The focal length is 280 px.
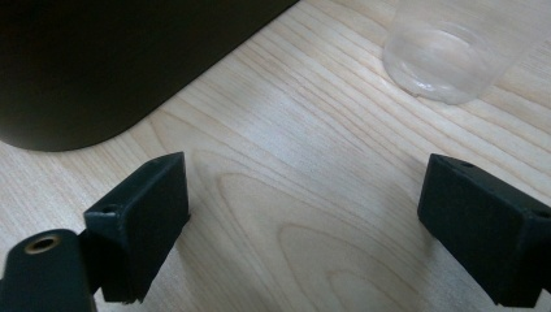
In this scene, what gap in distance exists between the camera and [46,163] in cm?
10.9

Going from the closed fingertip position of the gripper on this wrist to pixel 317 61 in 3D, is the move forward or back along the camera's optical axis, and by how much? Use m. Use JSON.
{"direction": "forward", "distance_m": 0.020}

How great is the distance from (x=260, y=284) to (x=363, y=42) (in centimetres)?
11.9

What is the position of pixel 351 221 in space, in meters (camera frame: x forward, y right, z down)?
(0.098, 0.027, 0.023)

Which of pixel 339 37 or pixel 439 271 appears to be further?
pixel 339 37

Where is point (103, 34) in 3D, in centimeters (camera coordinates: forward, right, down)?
(8.4, -5.1, -3.6)

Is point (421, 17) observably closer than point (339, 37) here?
Yes

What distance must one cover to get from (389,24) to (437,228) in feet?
0.37

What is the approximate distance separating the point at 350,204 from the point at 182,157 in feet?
0.19

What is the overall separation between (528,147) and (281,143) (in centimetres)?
9.8

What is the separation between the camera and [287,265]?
91 millimetres

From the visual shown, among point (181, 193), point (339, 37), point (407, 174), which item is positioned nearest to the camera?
point (181, 193)

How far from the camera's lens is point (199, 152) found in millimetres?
110

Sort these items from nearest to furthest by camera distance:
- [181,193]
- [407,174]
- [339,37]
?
1. [181,193]
2. [407,174]
3. [339,37]

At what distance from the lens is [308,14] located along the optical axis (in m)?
0.15

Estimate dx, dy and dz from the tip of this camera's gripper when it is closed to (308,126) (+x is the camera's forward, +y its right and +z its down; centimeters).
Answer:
(0.4, 0.5, -1.8)

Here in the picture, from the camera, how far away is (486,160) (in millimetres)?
108

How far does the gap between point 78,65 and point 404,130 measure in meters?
0.12

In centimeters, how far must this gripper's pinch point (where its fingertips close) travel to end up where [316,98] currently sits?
3.4

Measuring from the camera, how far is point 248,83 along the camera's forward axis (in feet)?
0.41

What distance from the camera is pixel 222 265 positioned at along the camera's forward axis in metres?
0.09

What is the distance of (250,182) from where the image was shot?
0.10m

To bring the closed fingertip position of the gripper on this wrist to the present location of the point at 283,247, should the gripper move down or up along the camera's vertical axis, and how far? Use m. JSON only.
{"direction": "down", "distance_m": 0.024}

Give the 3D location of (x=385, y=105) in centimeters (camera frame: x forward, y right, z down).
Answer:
(12.1, 4.7, -2.1)

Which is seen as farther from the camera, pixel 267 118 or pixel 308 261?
pixel 267 118

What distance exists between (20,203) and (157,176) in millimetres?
70

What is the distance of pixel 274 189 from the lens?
0.10m
